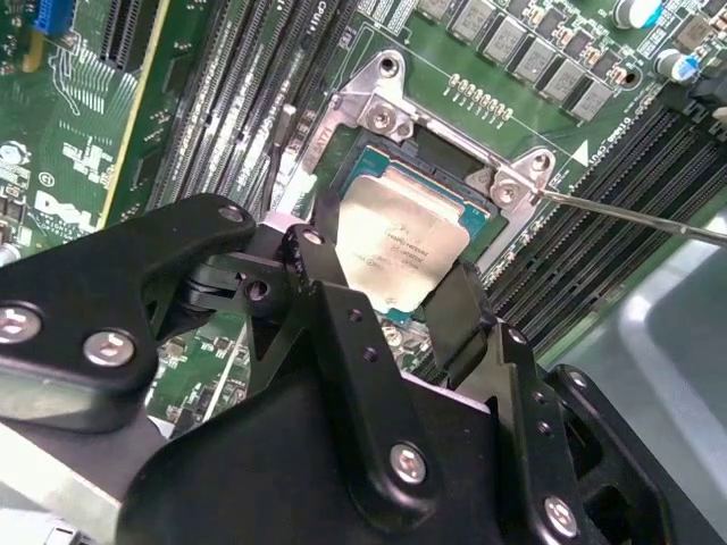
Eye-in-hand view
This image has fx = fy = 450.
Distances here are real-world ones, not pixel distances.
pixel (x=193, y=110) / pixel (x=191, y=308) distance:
7.0cm
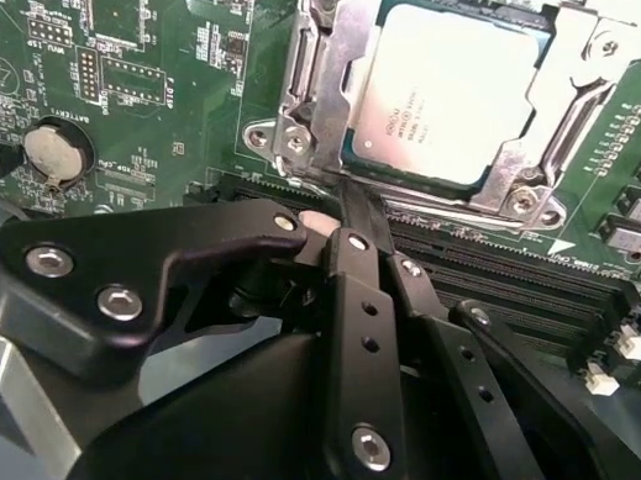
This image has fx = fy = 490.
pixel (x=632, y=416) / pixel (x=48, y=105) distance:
23.6cm
